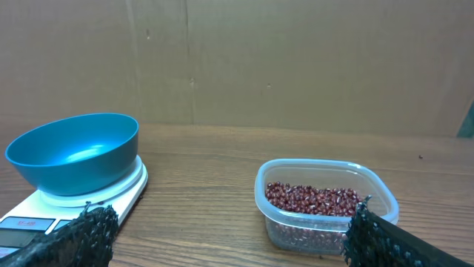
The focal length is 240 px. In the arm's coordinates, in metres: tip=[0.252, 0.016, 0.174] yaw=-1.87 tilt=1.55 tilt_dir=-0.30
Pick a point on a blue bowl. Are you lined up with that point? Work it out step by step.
Blue bowl: pixel (83, 140)
Where the gripper would land if it went straight down: below the picture
Offset right in the picture ≈ -0.266 m
Offset up in the picture ≈ 0.297 m
Picture right, in the arm's axes = (cos(yaw), sin(yaw)) = (cos(-1.87), sin(-1.87)) = (-0.295, -0.956)
Picture up, in the arm's axes = (-sin(yaw), cos(yaw)) = (0.956, -0.295)
Move = offset right × picture right + offset up × picture up = -0.266 × (-0.295, -0.956) + 0.297 × (0.956, -0.295) = (0.362, 0.167) m
New position = tip + move = (0.252, 0.016) + (0.362, 0.167) = (0.614, 0.183) m
Length of the move = √(0.362² + 0.167²) = 0.399 m
Lined up (within 0.02 m)? 0.399 ≥ 0.02, so no
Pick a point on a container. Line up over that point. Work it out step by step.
Container: pixel (305, 233)
Where the gripper would land if it went straight down: below the picture
Offset right in the picture ≈ 0.077 m
Offset up in the picture ≈ 0.117 m
Picture right, in the arm's axes = (cos(yaw), sin(yaw)) = (cos(-1.87), sin(-1.87)) = (-0.295, -0.956)
Picture up, in the arm's axes = (-sin(yaw), cos(yaw)) = (0.956, -0.295)
Move = offset right × picture right + offset up × picture up = 0.077 × (-0.295, -0.956) + 0.117 × (0.956, -0.295) = (0.089, -0.108) m
New position = tip + move = (0.252, 0.016) + (0.089, -0.108) = (0.341, -0.092) m
Length of the move = √(0.089² + (-0.108)²) = 0.140 m
Already lined up (within 0.02 m)? 0.140 ≥ 0.02, so no
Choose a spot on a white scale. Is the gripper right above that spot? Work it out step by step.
White scale: pixel (47, 211)
Where the gripper would land if it went straight down: below the picture
Offset right in the picture ≈ -0.252 m
Offset up in the picture ≈ 0.170 m
Picture right, in the arm's axes = (cos(yaw), sin(yaw)) = (cos(-1.87), sin(-1.87)) = (-0.295, -0.956)
Picture up, in the arm's axes = (-sin(yaw), cos(yaw)) = (0.956, -0.295)
Move = offset right × picture right + offset up × picture up = -0.252 × (-0.295, -0.956) + 0.170 × (0.956, -0.295) = (0.237, 0.191) m
New position = tip + move = (0.252, 0.016) + (0.237, 0.191) = (0.489, 0.207) m
Length of the move = √(0.237² + 0.191²) = 0.304 m
Lined up (within 0.02 m)? 0.304 ≥ 0.02, so no
